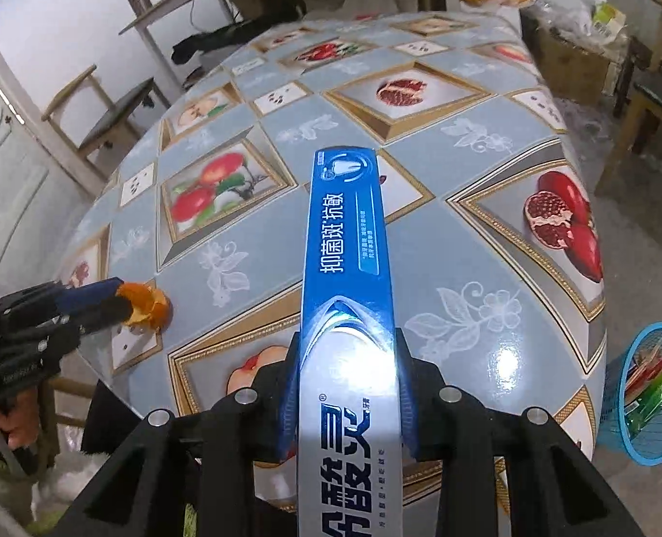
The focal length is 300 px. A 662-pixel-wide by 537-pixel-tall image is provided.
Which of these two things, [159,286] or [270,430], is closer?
[270,430]

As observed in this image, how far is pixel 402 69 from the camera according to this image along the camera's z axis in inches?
11.10

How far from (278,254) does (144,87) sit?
1.434 metres

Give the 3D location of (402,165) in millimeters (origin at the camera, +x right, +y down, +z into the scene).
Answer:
(51, -74, 200)

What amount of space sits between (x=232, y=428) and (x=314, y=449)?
2.7 cm

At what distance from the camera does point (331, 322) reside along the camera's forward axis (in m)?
0.104

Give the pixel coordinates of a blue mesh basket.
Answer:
(648, 437)

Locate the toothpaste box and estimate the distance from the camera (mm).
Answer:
(349, 258), 117 mm

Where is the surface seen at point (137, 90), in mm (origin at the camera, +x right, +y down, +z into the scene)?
(-923, -832, 996)

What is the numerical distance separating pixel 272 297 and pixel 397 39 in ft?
1.383

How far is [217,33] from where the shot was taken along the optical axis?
0.880 m

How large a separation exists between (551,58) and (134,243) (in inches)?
57.94

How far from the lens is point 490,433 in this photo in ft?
0.193

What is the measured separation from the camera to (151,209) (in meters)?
0.267

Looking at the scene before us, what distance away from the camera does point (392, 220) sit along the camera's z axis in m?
0.179

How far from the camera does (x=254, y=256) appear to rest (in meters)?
0.195

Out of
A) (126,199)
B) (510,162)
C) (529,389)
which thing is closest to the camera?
(529,389)

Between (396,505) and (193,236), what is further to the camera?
(193,236)

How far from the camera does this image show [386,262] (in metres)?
0.114
